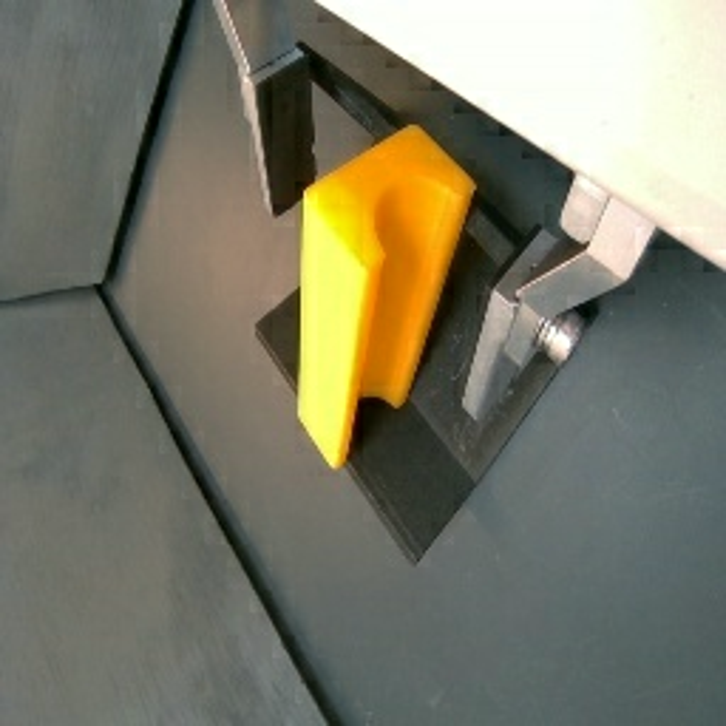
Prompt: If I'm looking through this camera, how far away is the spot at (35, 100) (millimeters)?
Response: The depth is 304 millimeters.

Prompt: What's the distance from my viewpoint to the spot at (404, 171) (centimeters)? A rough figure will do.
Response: About 13 centimeters.

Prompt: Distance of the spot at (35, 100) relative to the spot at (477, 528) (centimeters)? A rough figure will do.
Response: The distance is about 35 centimeters.

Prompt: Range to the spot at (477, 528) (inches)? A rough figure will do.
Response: Around 8 inches.

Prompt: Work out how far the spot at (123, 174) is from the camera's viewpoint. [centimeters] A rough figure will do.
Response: 33 centimeters from the camera.

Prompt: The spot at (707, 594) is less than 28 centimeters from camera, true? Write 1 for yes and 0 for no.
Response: 1

